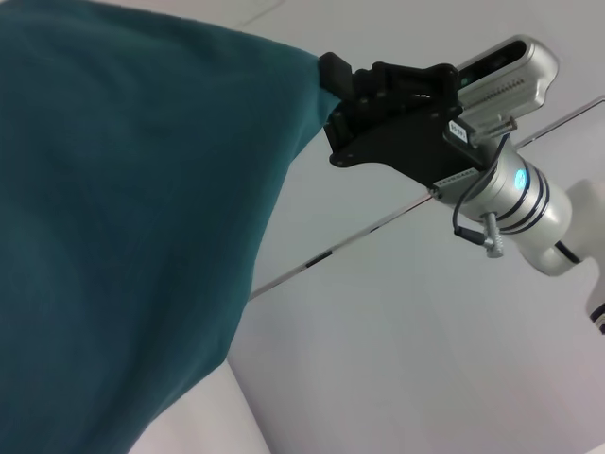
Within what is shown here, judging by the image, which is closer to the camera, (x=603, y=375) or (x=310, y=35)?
(x=603, y=375)

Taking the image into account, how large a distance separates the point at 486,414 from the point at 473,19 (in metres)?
0.55

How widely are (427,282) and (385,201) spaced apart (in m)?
0.12

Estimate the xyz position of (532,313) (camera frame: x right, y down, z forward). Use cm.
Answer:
(30.7, 10.7, 75.5)

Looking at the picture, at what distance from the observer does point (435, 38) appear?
83.3cm

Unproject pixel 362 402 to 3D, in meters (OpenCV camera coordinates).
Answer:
(0.088, 0.227, 0.767)

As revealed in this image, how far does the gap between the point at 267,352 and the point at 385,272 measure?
0.639ft

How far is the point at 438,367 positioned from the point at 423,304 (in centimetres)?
8.4

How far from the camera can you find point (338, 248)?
0.80m

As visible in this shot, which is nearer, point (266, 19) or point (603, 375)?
point (603, 375)

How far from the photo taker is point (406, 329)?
0.77 m

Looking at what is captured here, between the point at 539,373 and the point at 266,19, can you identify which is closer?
the point at 539,373

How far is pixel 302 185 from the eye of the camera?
0.82m

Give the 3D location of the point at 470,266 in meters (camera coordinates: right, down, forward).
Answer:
(0.233, 0.047, 0.775)

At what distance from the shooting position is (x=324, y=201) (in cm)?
81.6

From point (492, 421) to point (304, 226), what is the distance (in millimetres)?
353

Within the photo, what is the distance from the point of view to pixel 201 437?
1.830 feet

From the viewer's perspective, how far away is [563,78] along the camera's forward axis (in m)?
0.80

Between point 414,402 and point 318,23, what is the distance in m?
0.56

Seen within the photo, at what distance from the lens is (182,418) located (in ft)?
1.76

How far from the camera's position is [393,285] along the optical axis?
78.5 centimetres
